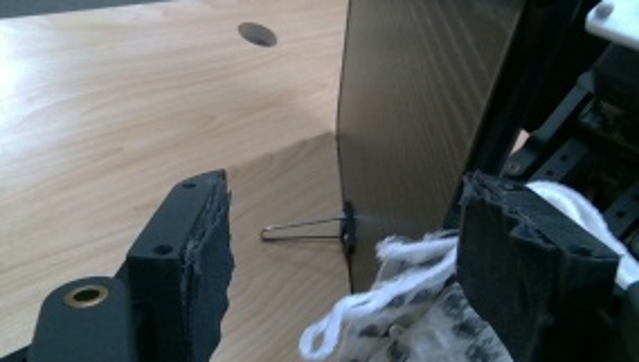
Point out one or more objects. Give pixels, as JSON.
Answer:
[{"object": "wire prop", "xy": [304, 228]}]

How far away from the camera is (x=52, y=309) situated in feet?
0.21

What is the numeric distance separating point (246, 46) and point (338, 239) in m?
0.27

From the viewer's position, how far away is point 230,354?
1.003 ft

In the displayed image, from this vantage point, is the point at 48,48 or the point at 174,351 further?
the point at 48,48

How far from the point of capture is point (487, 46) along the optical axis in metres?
0.14

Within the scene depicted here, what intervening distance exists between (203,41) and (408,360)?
0.45 meters

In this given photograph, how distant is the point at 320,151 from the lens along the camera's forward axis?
48.0cm

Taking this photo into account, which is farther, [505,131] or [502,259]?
[505,131]

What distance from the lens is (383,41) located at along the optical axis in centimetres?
28.6

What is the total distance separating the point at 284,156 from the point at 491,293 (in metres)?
0.37

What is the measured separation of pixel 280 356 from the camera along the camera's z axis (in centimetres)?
31.7

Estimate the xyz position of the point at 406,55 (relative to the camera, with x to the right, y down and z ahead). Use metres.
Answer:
(0.040, -0.059, 0.234)

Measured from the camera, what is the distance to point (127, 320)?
63 millimetres

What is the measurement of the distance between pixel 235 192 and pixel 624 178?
275 millimetres

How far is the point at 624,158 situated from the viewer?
0.21 m

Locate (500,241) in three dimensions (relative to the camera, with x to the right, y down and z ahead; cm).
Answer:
(3.2, 1.1, 8.8)

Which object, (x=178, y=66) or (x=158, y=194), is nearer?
(x=158, y=194)
